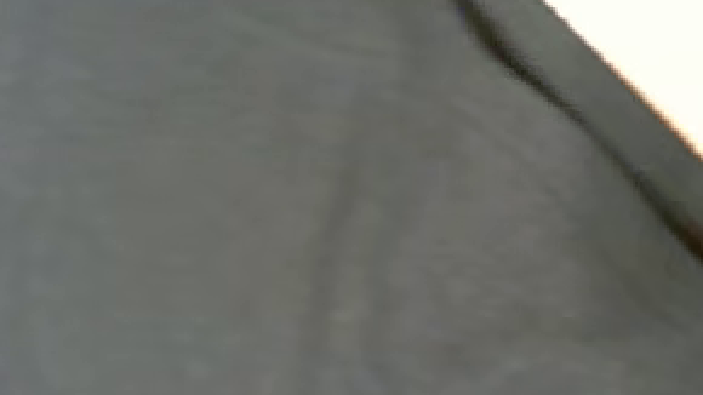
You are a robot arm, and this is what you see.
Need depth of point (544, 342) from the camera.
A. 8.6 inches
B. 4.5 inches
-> A. 8.6 inches
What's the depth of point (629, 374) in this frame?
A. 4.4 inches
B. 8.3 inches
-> B. 8.3 inches
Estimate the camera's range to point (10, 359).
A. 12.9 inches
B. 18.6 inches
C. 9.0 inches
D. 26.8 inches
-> A. 12.9 inches
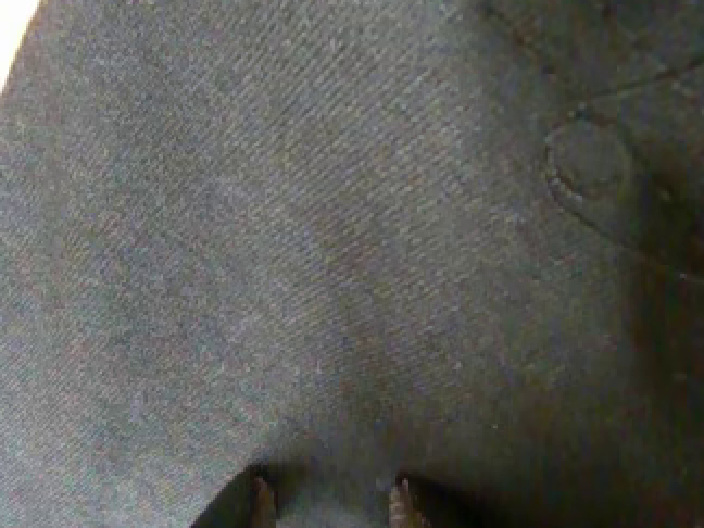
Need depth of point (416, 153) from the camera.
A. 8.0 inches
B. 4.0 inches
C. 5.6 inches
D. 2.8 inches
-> D. 2.8 inches
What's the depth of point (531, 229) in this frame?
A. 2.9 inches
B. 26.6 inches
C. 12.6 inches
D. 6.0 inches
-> A. 2.9 inches
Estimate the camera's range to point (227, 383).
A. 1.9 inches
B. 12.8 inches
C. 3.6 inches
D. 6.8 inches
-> C. 3.6 inches
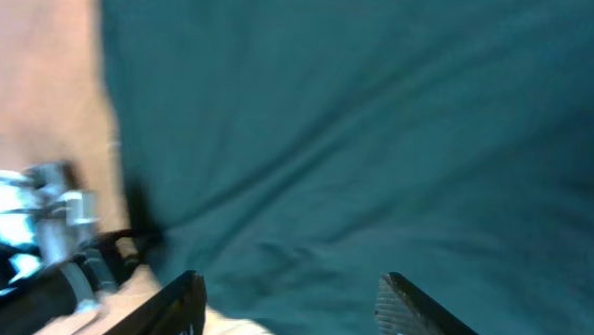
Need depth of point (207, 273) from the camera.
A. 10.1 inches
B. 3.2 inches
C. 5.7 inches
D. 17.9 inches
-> D. 17.9 inches
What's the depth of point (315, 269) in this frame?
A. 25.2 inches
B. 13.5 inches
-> B. 13.5 inches
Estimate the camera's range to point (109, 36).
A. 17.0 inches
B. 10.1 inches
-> A. 17.0 inches
